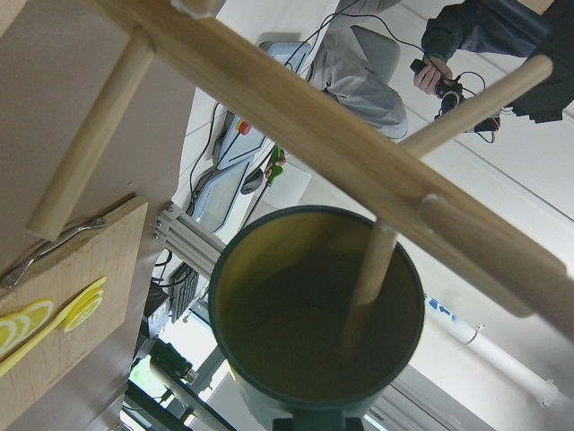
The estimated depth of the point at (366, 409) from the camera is 150 millimetres.
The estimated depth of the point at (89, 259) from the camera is 481 millimetres.
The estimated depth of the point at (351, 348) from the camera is 197 millimetres.
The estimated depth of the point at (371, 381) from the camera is 189 millimetres.
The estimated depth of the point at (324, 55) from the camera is 1514 millimetres.
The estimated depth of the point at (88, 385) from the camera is 878 millimetres.
